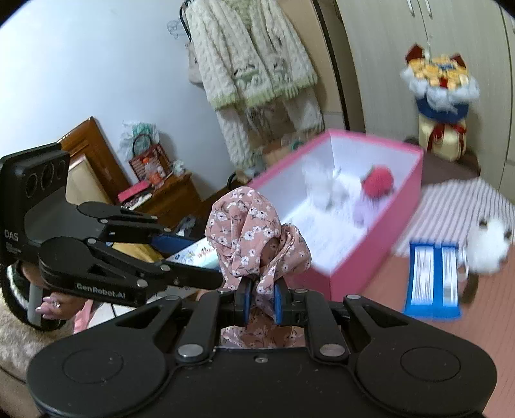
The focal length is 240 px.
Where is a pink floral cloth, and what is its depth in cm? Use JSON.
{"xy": [247, 235], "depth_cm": 12.3}
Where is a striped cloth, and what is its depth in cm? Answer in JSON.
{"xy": [453, 205], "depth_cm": 33.9}
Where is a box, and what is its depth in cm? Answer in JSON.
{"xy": [351, 151], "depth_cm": 44.3}
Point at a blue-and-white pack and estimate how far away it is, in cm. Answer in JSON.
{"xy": [431, 296], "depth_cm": 23.8}
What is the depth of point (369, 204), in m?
0.374
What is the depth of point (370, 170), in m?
0.369
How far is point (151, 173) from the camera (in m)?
1.174
